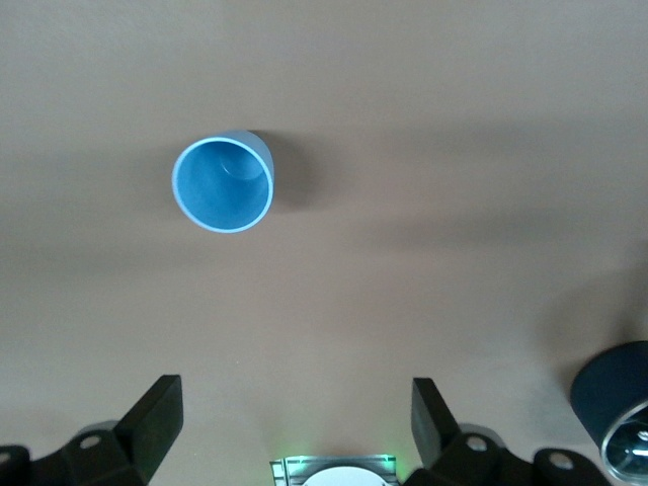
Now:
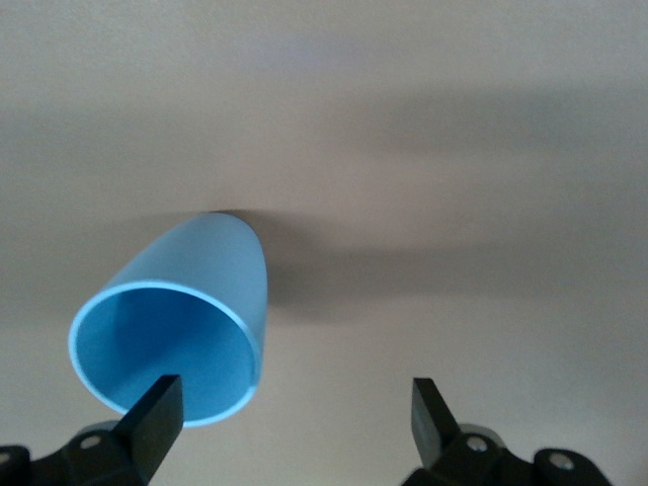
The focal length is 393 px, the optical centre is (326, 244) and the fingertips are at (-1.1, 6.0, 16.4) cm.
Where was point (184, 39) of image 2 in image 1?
[223, 25]
